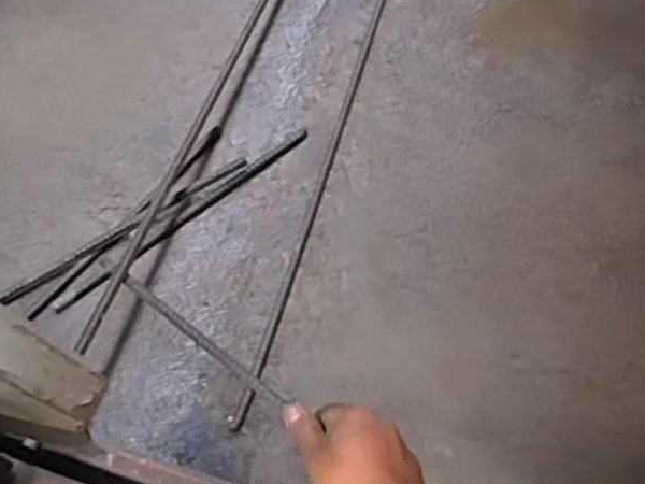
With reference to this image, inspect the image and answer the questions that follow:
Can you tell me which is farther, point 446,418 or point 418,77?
point 418,77

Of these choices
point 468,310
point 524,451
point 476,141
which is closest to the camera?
point 524,451

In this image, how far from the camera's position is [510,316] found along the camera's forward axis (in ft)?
2.58

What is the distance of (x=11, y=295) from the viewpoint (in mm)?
748

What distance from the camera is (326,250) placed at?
80.5 cm

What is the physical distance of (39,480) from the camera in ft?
1.97

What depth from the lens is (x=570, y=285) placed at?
81.1cm

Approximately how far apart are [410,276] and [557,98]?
0.33m

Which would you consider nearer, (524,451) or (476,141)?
(524,451)

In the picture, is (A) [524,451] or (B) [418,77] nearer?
(A) [524,451]

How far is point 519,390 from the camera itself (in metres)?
0.74

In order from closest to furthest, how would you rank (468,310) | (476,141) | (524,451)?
(524,451) → (468,310) → (476,141)

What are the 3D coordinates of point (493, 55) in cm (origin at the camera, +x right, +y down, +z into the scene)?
(22.5, -24.6, 96.5)

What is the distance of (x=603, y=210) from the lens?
86.2cm

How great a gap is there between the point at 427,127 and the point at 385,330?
0.911 feet

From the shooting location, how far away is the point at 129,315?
2.511 ft

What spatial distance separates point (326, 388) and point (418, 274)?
17.0 centimetres

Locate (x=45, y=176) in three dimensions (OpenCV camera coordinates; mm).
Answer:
(-329, -76, 831)

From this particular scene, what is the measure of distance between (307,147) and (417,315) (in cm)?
24.9

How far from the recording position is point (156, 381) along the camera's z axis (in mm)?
726

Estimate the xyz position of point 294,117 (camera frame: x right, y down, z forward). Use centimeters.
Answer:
(-3.7, -15.5, 89.7)

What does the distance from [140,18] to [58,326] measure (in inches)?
17.14

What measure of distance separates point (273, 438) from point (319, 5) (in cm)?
60.0
